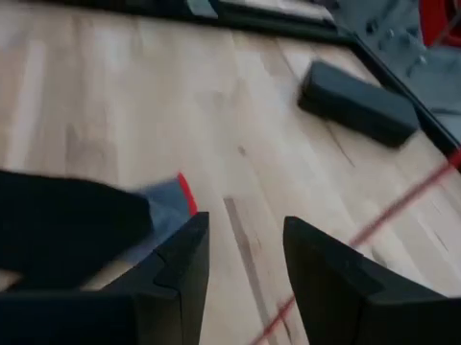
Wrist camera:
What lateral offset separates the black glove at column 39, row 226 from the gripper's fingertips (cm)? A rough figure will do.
left by 14 centimeters

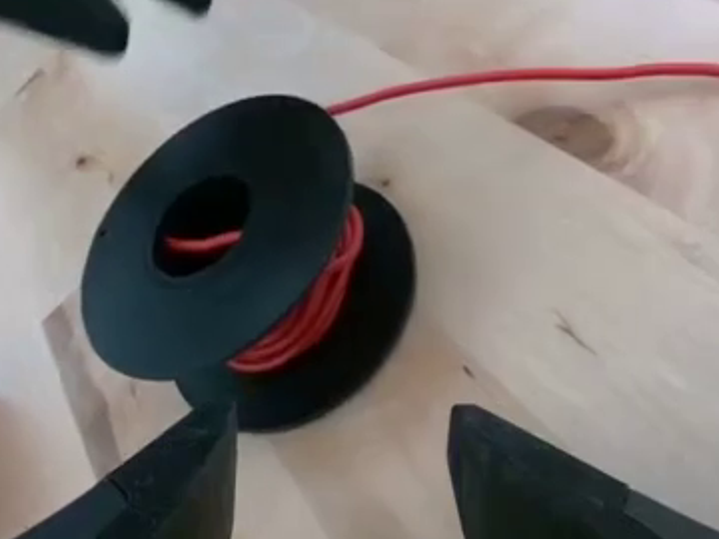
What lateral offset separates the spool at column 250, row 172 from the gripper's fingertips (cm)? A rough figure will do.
left by 2 centimeters

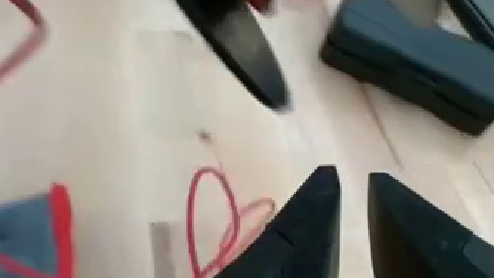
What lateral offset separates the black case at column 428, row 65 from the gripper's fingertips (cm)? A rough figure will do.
right by 8 centimeters

